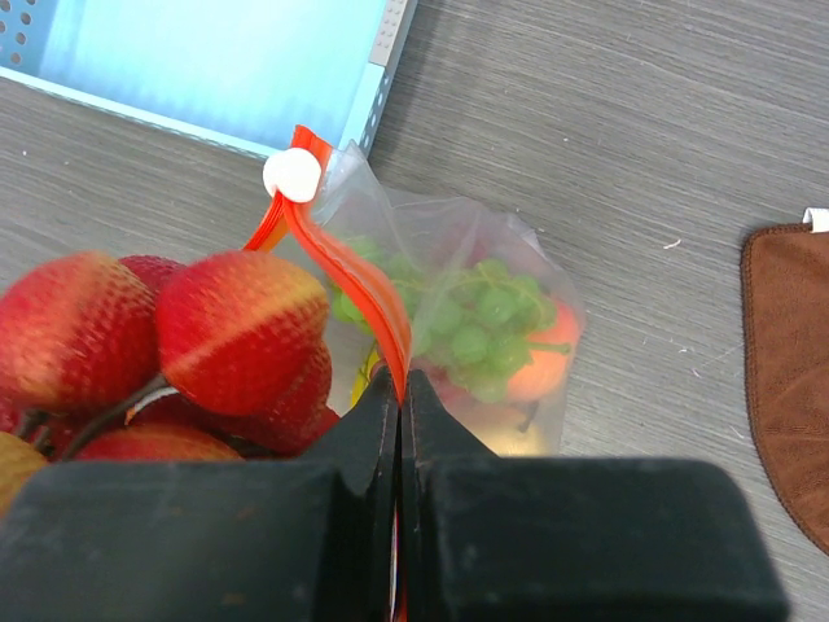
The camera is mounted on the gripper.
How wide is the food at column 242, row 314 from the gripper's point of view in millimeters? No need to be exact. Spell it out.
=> Thirty-one millimetres
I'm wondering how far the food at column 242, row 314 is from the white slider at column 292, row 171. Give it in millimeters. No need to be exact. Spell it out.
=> Fifty-nine millimetres
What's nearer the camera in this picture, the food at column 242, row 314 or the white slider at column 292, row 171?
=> The food
